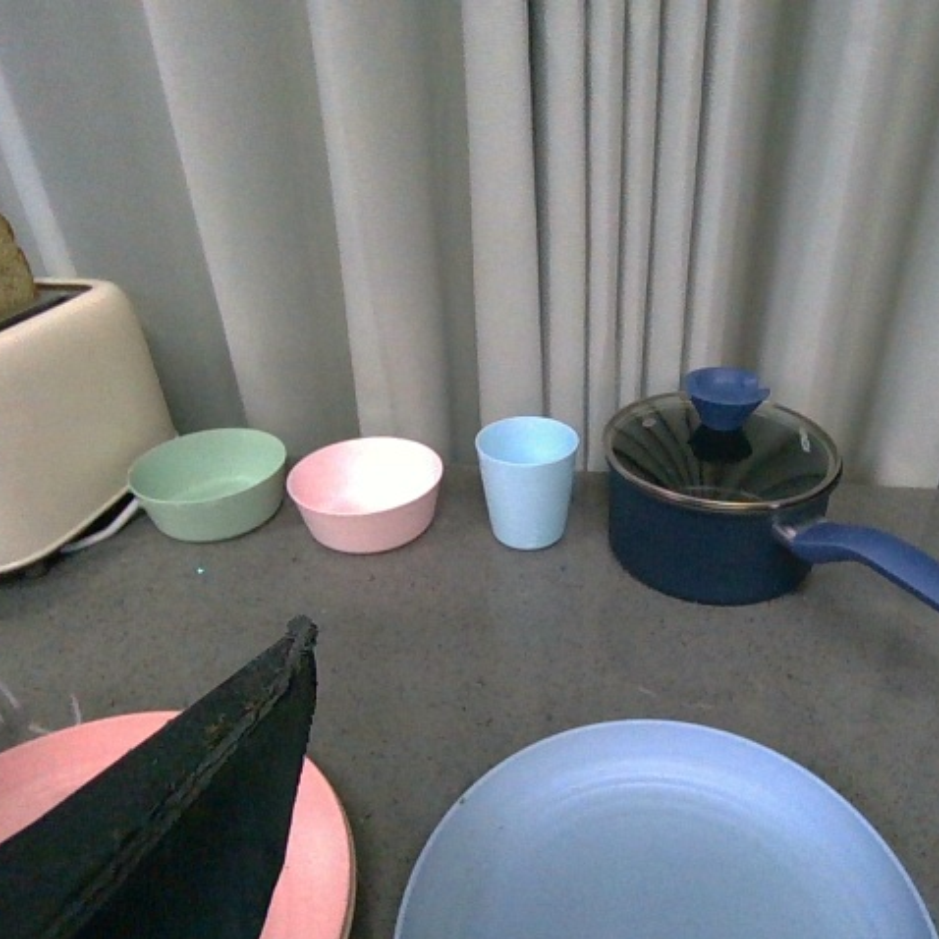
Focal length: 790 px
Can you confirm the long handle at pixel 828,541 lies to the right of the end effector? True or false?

true

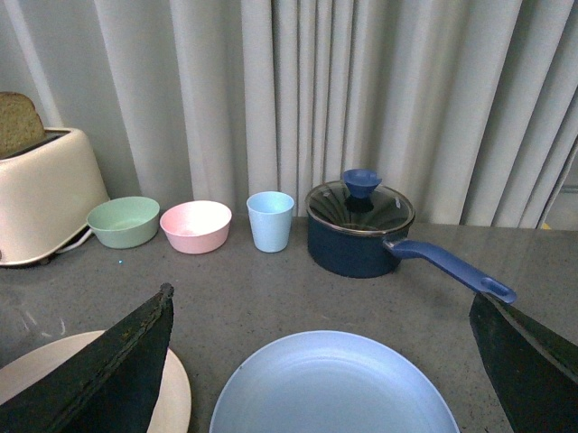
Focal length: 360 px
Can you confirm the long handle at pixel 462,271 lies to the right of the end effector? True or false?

true

